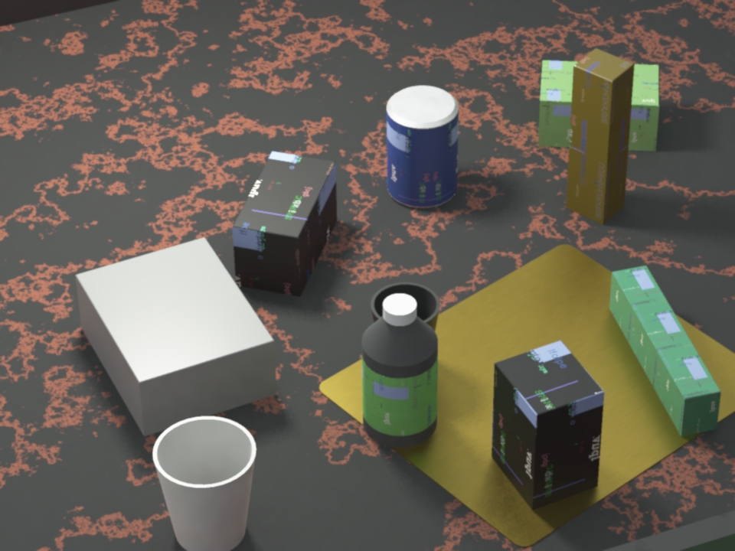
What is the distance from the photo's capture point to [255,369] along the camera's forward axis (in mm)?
2230

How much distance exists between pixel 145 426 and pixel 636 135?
664mm

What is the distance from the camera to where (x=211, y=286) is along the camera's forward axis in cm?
228.1

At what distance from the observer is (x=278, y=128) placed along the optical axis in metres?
2.60

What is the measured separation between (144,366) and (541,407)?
1.246 ft

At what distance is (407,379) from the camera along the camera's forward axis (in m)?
2.15

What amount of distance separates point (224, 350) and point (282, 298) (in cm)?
17.8

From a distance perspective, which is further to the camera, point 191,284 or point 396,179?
point 396,179

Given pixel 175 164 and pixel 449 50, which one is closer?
pixel 175 164

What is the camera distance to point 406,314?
2.13m

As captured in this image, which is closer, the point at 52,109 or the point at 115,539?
the point at 115,539

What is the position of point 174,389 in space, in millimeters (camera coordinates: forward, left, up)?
(2200, 179, -106)

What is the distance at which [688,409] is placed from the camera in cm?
218.8

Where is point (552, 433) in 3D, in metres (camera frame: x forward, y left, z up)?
(2.086, -0.162, -0.139)

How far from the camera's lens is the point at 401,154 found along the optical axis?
2.44m

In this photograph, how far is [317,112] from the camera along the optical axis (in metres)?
2.62

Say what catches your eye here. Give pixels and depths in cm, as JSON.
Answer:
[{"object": "box", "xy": [547, 424], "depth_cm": 207.5}, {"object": "bottle", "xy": [400, 376], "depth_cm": 214.6}]

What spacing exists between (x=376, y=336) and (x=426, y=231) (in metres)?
0.33
